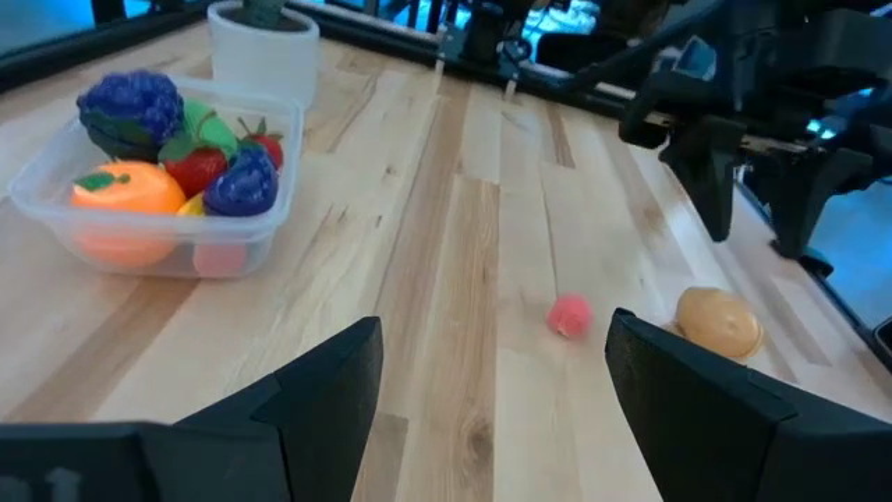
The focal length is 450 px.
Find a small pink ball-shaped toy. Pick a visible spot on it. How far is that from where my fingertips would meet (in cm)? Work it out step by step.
Where the fingertips would meet: at (492, 334), depth: about 11.0 cm
Small pink ball-shaped toy: at (567, 320), depth: about 29.0 cm
Ahead = object depth - fingertip depth = 29.0 - 11.0 = 18.0 cm
Right of the fingertips: about 6.5 cm
Down from the fingertips: about 2.2 cm
Total distance = sqrt(ahead^2 + right^2 + down^2) = sqrt(18.0^2 + 6.5^2 + 2.2^2) = 19.3 cm
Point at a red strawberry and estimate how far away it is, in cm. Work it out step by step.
Pixel: (197, 169)
Edges: (176, 181), (217, 150)
Size in pixels = sqrt((217 - 176)^2 + (181 - 150)^2) = 51 px
True size: about 2.8 cm
Depth = focal length * true size / size in pixels = 450 * 2.8 / 51 = 24.7 cm
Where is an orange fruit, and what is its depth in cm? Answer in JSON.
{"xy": [128, 187], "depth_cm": 22.8}
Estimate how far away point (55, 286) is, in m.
0.231
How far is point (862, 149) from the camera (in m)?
0.308
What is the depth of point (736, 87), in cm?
31.9
